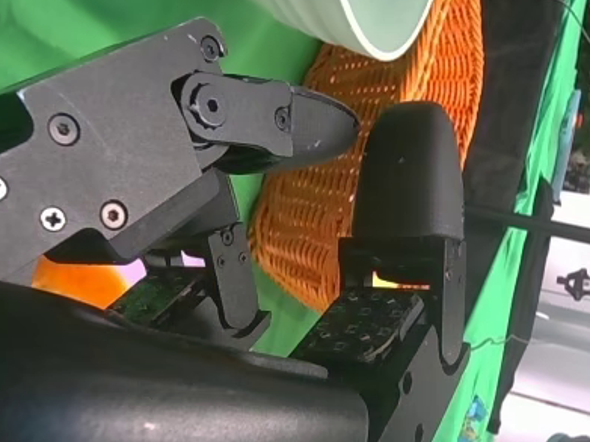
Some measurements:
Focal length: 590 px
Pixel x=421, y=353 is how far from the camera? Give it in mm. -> 109 mm
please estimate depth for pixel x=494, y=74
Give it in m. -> 1.03 m
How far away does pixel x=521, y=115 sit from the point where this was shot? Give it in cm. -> 99 cm
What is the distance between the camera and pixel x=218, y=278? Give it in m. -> 0.14 m
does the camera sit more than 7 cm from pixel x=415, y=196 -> Yes
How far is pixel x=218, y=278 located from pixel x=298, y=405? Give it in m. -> 0.08 m
